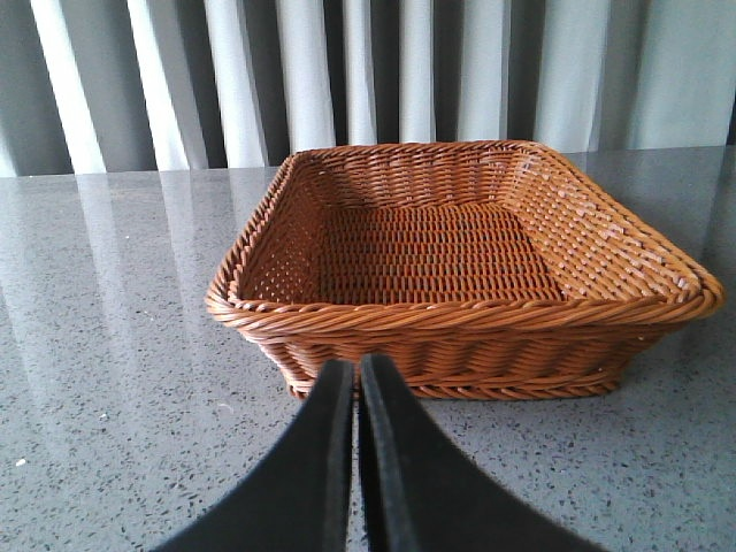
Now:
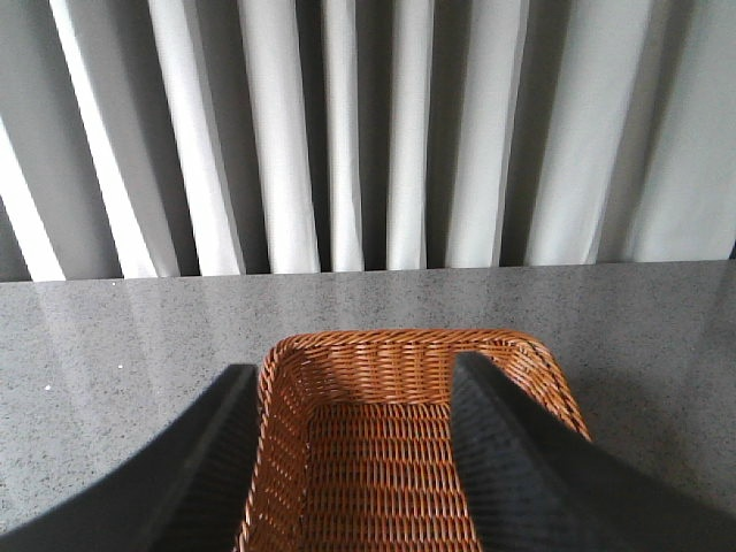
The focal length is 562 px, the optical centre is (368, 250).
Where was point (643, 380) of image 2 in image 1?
[642, 200]
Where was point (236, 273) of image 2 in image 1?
[260, 167]
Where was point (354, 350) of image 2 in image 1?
[368, 160]
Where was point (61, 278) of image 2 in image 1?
[102, 171]
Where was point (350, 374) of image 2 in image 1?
[363, 183]
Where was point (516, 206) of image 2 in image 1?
[520, 98]
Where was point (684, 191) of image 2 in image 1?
[675, 72]
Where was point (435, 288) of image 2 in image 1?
hidden
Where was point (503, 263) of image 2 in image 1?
hidden
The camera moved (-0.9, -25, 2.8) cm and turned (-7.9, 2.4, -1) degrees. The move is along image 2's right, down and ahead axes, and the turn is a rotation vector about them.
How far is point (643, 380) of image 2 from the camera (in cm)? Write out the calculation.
Same point in image 1: (642, 200)
Lens distortion: small
Corrected for the turn = (642, 200) rotated by (7.9, -2.4, 1) degrees = (620, 127)
Disparity in y = 127 - 380 = -253 px
Pixels from centre = 127 - 250 = -123 px
Depth = (focal length * move down - pixels from centre * move ahead) / disparity = (562 * (-25) - (-123) * 2.8) / (-253) = (-14050 - (-344.4)) / (-253) = -13705.6 / (-253) = 54.2 cm
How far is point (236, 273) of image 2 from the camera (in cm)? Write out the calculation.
Same point in image 1: (260, 167)
Lens distortion: small
Corrected for the turn = (260, 167) rotated by (7.9, -2.4, 1) degrees = (234, 82)
Disparity in y = 82 - 273 = -191 px
Pixels from centre = 82 - 250 = -168 px
Depth = (focal length * move down - pixels from centre * move ahead) / disparity = (562 * (-25) - (-168) * 2.8) / (-191) = (-14050 - (-470.4)) / (-191) = -13579.6 / (-191) = 71.1 cm
